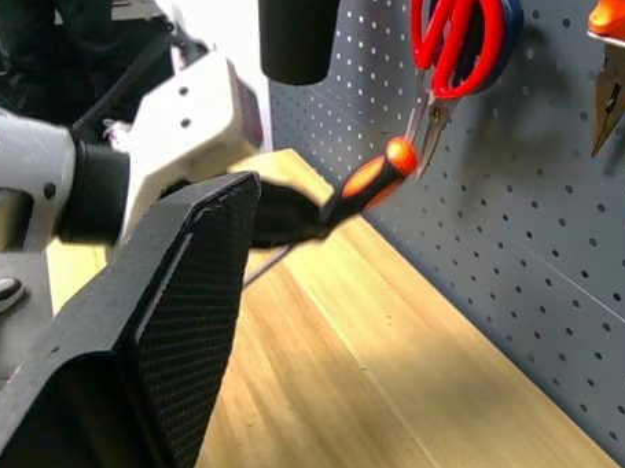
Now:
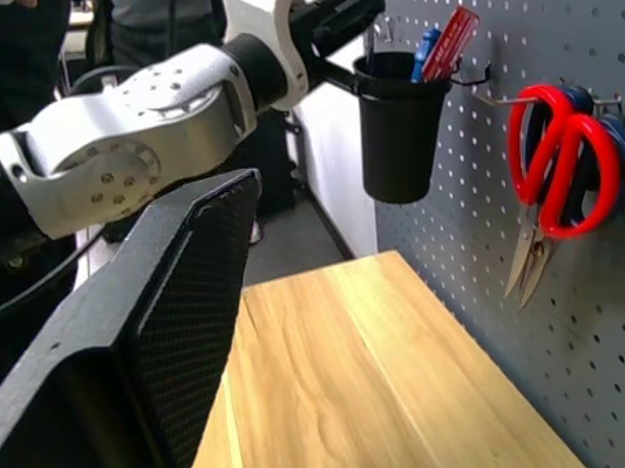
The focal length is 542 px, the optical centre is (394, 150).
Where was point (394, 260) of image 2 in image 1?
[291, 157]
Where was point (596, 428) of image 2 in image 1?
[480, 286]
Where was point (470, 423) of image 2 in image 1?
[367, 291]
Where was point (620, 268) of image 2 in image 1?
[507, 132]
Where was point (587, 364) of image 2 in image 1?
[474, 229]
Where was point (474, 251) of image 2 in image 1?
[371, 139]
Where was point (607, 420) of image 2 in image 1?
[490, 276]
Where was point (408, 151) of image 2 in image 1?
[307, 29]
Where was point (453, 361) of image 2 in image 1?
[351, 242]
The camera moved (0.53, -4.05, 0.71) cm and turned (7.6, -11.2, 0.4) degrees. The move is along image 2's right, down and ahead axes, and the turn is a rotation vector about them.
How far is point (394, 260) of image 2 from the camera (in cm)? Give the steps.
In image 1: (291, 157)
Lens distortion: small
Without the rotation = (291, 157) rotated by (-7.6, 11.2, -0.4) degrees = (398, 229)
Disparity in y = 229 - 260 = -31 px
Pixels from centre = 229 - 150 = 79 px
Depth = (focal length × move down - pixels from centre × move ahead) / disparity = (542 × (-4.05) - 79 × 0.71) / (-31) = (-2195.1 - 56.09) / (-31) = -2251.19 / (-31) = 72.6 cm
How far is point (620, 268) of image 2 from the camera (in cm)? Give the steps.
In image 1: (507, 132)
Lens distortion: small
Without the rotation = (507, 132) rotated by (-7.6, 11.2, -0.4) degrees = (625, 204)
Disparity in y = 204 - 268 = -64 px
Pixels from centre = 204 - 150 = 54 px
Depth = (focal length × move down - pixels from centre × move ahead) / disparity = (542 × (-4.05) - 54 × 0.71) / (-64) = (-2195.1 - 38.34) / (-64) = -2233.44 / (-64) = 34.9 cm
